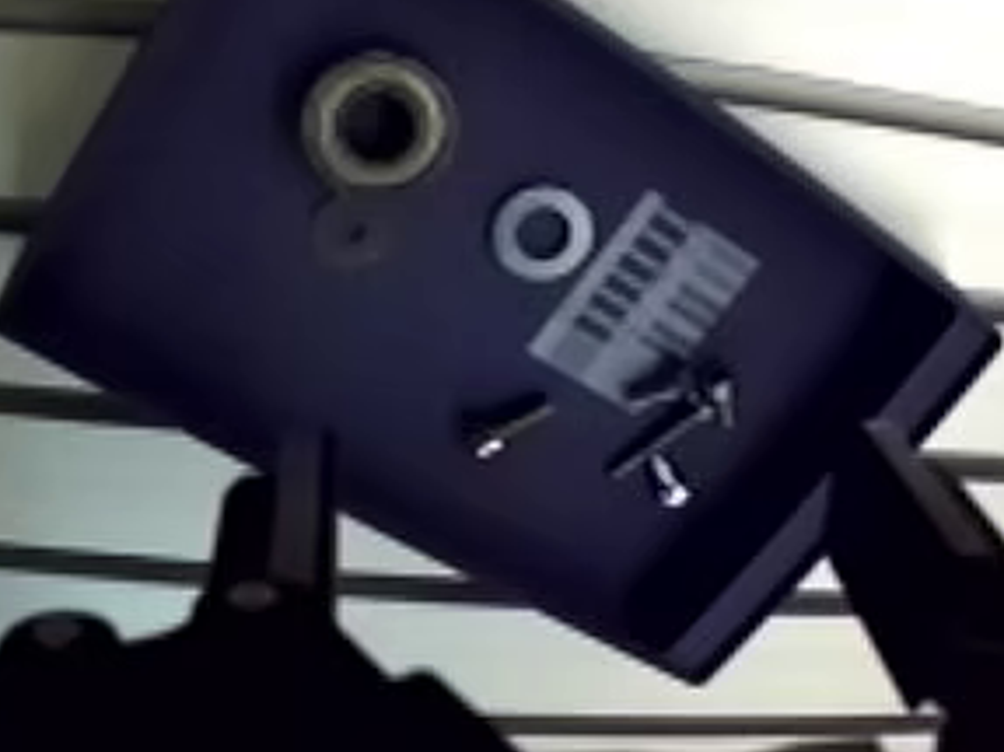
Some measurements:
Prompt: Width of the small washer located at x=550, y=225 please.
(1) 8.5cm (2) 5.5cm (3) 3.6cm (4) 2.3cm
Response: (4) 2.3cm

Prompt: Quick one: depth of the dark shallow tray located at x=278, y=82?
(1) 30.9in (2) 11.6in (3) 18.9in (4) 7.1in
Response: (2) 11.6in

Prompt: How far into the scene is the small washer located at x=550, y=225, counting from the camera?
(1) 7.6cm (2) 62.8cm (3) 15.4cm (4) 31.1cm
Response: (4) 31.1cm

